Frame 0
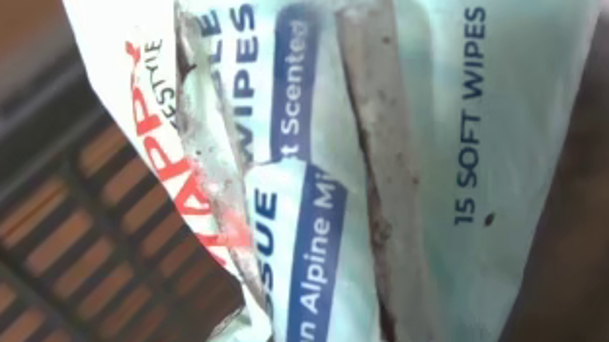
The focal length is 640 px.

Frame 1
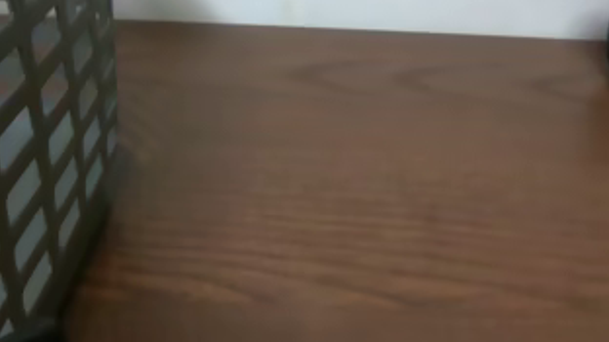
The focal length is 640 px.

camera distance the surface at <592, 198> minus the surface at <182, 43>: -18.0 cm
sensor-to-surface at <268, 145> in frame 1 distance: 43.7 cm
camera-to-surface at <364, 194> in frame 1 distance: 39.2 cm
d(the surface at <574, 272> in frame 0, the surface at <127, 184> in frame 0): 19.8 cm
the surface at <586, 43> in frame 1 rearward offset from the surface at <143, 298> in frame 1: 25.9 cm
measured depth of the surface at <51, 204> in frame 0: 22.3 cm
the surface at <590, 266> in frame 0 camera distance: 27.6 cm
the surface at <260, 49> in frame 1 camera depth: 56.0 cm
